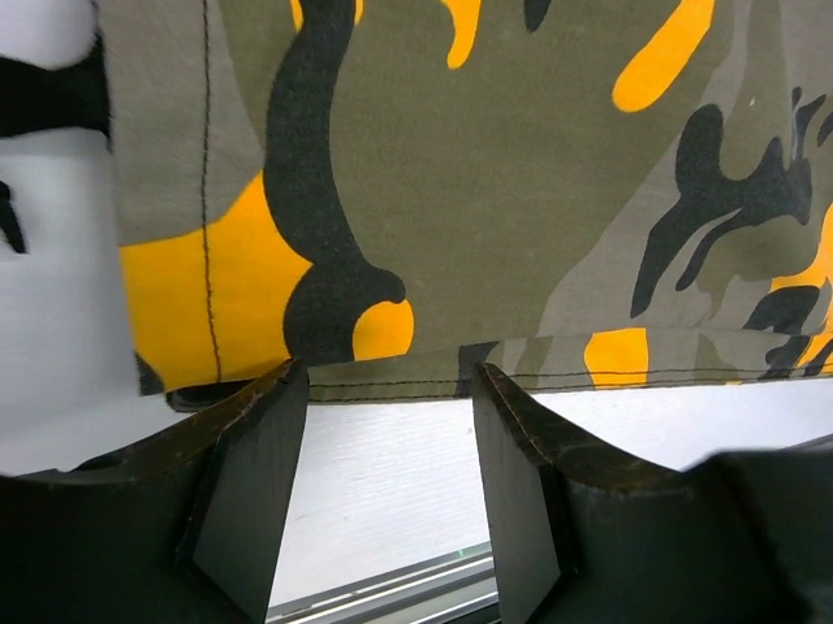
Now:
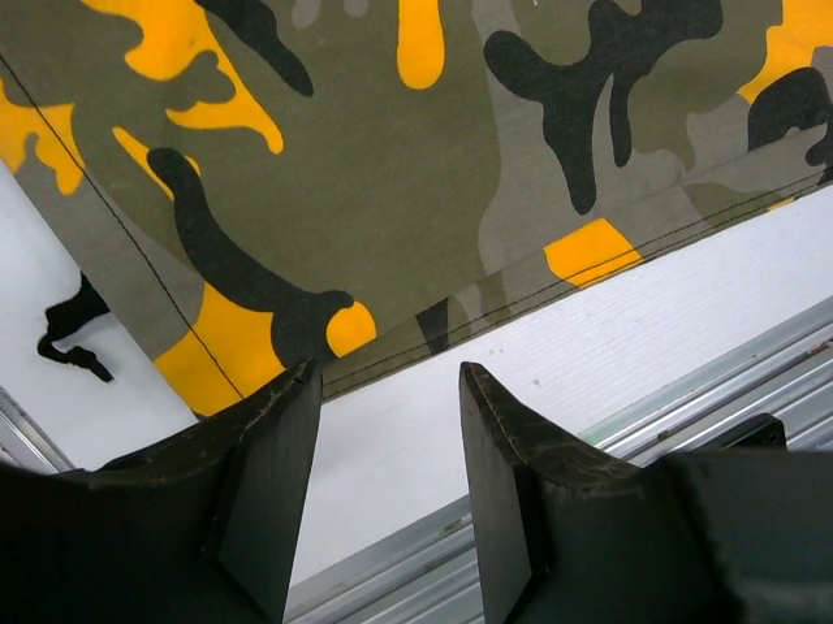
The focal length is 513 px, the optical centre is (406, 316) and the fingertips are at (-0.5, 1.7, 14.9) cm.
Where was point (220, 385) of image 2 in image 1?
[198, 334]
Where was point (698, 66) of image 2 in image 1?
[781, 243]
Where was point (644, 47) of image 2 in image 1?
[775, 202]
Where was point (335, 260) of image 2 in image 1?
[415, 237]
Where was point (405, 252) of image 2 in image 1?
[484, 270]
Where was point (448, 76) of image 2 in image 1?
[649, 114]
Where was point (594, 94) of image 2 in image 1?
[713, 216]
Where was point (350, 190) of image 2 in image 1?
[482, 166]
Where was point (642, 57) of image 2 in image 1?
[766, 209]
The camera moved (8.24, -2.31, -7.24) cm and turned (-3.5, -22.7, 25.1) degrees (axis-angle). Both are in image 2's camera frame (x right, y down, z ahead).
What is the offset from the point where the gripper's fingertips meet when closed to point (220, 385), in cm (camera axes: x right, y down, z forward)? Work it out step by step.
Same point in image 1: (198, 334)
Lens distortion: small
With the camera's turn undone = (198, 334) rotated by (3.5, 22.7, -25.1) degrees = (424, 341)
Shift in x = 424 − 220 = 204 px
Pixels from centre = 424 − 406 = 18 px
Depth = (focal length × move right − pixels from centre × move ahead) ÷ shift = (513 × 8.24 − 18 × (-7.24)) ÷ 204 = (4227.12 − (-130.32)) ÷ 204 = 4357.44 ÷ 204 = 21.4 cm
Right of the camera = (x − centre x) × depth ÷ focal length = (220 − 406) × 21.4 ÷ 513 = -7.8 cm
Down from the camera = (y − centre y) × depth ÷ focal length = (385 − 316) × 21.4 ÷ 513 = 2.9 cm
Offset = (right, down, depth) − fingertips = (-7.8, 2.9, 21.4) − (-0.5, 1.7, 14.9) = (-7.3, 1.2, 6.5) cm
Between the fingers? no
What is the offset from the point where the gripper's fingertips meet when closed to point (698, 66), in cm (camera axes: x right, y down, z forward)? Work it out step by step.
Same point in image 1: (781, 243)
Lens distortion: small
With the camera's turn undone = (781, 243) rotated by (3.5, 22.7, -25.1) degrees = (1129, -134)
Shift in x = 1129 − 698 = 431 px
Pixels from centre = 1129 − 406 = 723 px
Depth = (focal length × move right − pixels from centre × move ahead) ÷ shift = (513 × 8.24 − 723 × (-7.24)) ÷ 431 = (4227.12 − (-5234.52)) ÷ 431 = 9461.64 ÷ 431 = 22.0 cm
Right of the camera ≈ 12.7 cm
Down from the camera ≈ -10.9 cm
Offset = (right, down, depth) − fingertips = (12.7, -10.9, 22.0) − (-0.5, 1.7, 14.9) = (13.2, -12.6, 7.1) cm
Between the fingers? no
